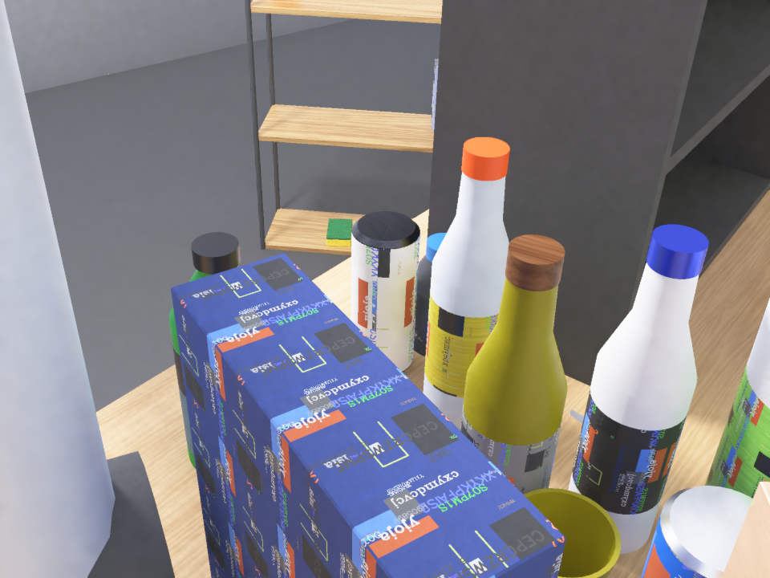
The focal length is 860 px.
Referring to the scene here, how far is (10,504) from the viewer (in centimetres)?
32.9

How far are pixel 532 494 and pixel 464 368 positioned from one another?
0.13 meters

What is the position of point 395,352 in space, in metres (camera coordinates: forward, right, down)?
(0.705, 0.009, 0.051)

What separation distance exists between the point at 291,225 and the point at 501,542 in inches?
74.17

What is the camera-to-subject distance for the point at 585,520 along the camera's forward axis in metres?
0.52

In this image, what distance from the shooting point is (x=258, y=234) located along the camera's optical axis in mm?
2097

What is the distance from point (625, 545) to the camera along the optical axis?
576mm

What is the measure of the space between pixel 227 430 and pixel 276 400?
5.7cm

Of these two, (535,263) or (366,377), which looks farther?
(535,263)

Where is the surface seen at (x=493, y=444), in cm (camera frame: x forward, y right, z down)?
(50.6, 6.4, 9.1)

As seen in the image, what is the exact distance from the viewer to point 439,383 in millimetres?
648

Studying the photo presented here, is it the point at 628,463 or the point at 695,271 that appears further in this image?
the point at 628,463

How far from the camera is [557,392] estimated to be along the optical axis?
49.4cm

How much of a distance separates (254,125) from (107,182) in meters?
0.63

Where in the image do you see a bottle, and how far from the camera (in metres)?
(468, 276), 0.588 metres

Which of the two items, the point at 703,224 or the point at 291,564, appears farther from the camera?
the point at 703,224

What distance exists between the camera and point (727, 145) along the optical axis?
3.355 feet

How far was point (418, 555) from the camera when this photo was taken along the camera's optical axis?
26.3 centimetres
